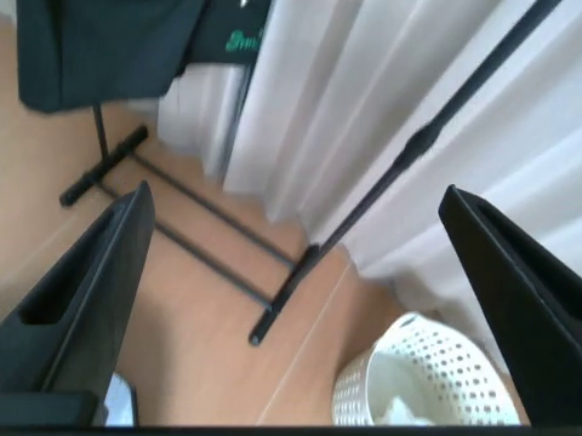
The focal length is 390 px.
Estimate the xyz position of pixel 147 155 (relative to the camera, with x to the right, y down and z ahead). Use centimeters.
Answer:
(-50.2, -21.9, 137.0)

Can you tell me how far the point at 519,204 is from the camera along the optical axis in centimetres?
94.7

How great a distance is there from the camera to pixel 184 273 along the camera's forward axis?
1238 mm

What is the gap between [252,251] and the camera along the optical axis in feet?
4.369

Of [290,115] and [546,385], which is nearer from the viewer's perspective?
[546,385]

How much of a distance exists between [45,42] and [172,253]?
79.5cm

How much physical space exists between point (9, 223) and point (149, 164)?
46.7 cm

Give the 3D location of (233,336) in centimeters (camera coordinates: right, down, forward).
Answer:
(-17.3, 35.9, 119.7)

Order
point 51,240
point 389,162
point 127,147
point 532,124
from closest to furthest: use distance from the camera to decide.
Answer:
point 532,124
point 389,162
point 51,240
point 127,147

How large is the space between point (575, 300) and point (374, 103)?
0.916 meters

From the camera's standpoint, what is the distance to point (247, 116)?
1109 millimetres

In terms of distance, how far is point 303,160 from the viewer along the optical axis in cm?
115.8

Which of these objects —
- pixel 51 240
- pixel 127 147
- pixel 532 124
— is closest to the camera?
pixel 532 124

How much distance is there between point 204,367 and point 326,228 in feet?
1.965

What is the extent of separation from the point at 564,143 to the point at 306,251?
0.812 metres

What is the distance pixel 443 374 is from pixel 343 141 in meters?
0.769

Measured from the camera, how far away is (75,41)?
22.50 inches

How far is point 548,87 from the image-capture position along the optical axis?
0.718 m

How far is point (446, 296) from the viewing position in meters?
1.281

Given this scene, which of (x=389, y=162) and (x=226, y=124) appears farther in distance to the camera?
(x=226, y=124)

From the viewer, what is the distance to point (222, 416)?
43.18 inches

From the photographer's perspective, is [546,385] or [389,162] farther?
[389,162]

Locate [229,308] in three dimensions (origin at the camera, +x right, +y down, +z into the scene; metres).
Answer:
(-0.189, 0.282, 1.229)
